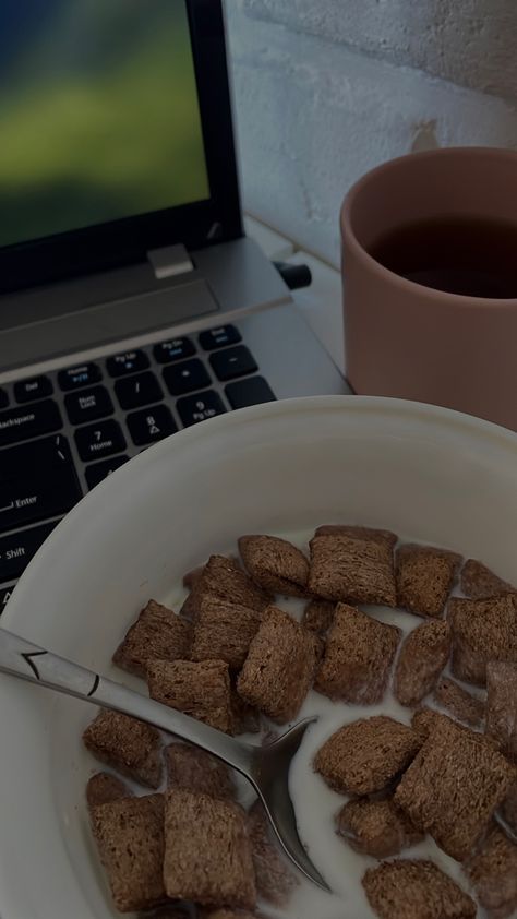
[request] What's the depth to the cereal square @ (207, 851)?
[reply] 0.260 m
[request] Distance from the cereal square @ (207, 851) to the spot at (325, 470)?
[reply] 0.091 m
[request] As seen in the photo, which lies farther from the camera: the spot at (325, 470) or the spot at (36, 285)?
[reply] the spot at (36, 285)
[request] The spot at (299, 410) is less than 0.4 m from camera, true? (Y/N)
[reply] Y
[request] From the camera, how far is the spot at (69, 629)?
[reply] 0.275 m
